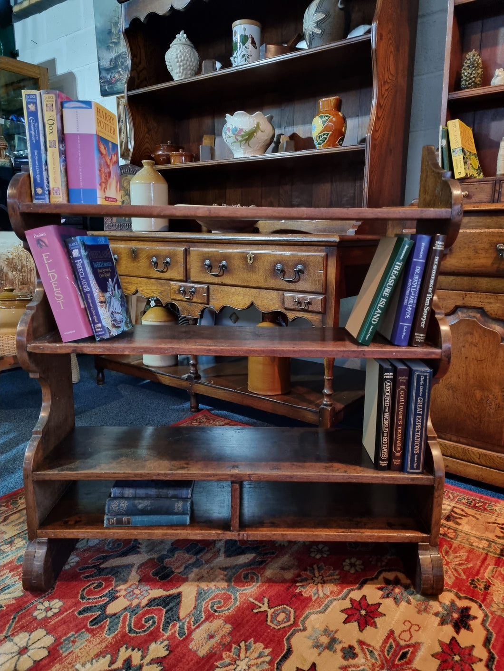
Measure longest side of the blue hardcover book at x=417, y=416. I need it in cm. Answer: 22.9 centimetres.
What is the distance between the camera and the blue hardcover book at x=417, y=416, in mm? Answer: 1237 millimetres.
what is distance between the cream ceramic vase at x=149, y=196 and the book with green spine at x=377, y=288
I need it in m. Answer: 1.150 metres.
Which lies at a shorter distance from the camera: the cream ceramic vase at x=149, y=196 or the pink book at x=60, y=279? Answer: The pink book.
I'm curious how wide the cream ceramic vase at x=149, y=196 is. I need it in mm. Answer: 133 millimetres.
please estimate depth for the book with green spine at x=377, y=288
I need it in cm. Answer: 122.7 centimetres.
